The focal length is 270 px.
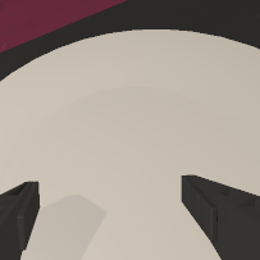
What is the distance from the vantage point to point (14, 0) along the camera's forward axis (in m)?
0.33

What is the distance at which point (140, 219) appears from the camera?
0.506 feet

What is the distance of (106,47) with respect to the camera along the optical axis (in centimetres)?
22.6

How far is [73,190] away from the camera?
0.17 metres

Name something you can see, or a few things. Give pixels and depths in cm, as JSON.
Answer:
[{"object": "plate", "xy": [135, 153], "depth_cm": 17.7}]
